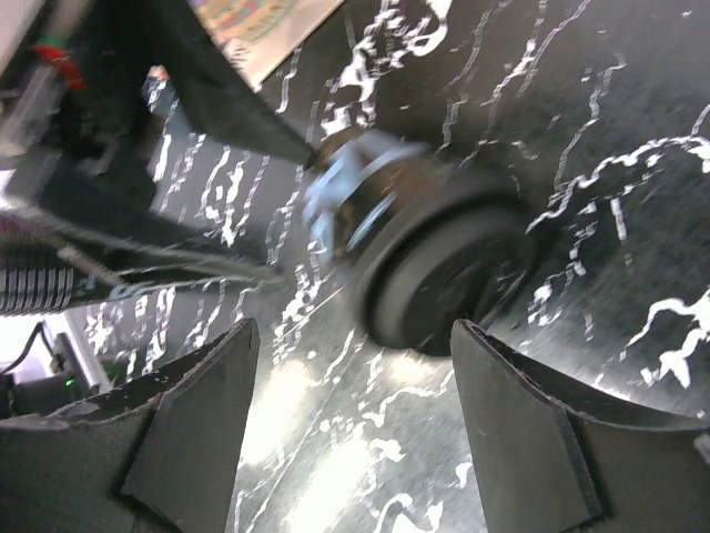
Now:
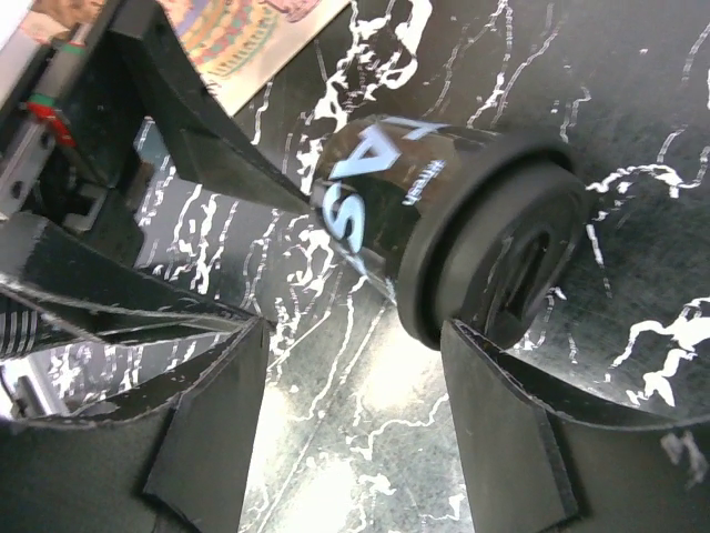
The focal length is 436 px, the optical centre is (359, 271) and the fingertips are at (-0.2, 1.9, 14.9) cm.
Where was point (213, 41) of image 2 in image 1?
[241, 5]
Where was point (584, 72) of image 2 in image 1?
[619, 38]
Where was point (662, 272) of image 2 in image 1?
[687, 250]
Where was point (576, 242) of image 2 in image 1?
[599, 217]
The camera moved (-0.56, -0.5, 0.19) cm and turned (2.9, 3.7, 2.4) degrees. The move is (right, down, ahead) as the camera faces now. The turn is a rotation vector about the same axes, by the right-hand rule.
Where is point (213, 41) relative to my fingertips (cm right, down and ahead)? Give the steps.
Same point in image 1: (241, 5)
Lens distortion: small
Corrected for the turn = (241, 5) rotated by (-2.9, -3.7, -2.4) degrees = (204, 35)
Shift in x = 204 - 213 = -9 px, too small to triangulate
Estimated depth ≈ 25.3 cm
Right of the camera ≈ -8.6 cm
Down from the camera ≈ -13.5 cm
From the fingertips = (right, down, depth) - fingertips = (-8.6, -13.5, 25.3) - (-0.2, 1.9, 14.9) = (-8.4, -15.4, 10.4) cm
Between the fingers? no
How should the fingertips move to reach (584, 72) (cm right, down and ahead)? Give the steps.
Same point in image 1: (619, 38)
Lens distortion: small
Corrected for the turn = (619, 38) rotated by (-2.9, -3.7, -2.4) degrees = (568, 64)
Shift in x = 568 - 584 = -16 px
Pixels from centre = 568 - 359 = 209 px
Depth = (focal length × move right - pixels from centre × move ahead) / shift = (436 × (-0.56) - 209 × 0.19) / (-16) = (-244.16 - 39.71) / (-16) = -283.87 / (-16) = 17.7 cm
Right of the camera = (x - centre x) × depth / focal length = (584 - 359) × 17.7 / 436 = 9.1 cm
Down from the camera = (y - centre y) × depth / focal length = (72 - 271) × 17.7 / 436 = -8.1 cm
From the fingertips = (right, down, depth) - fingertips = (9.1, -8.1, 17.7) - (-0.2, 1.9, 14.9) = (9.3, -10.0, 2.8) cm
Between the fingers? no
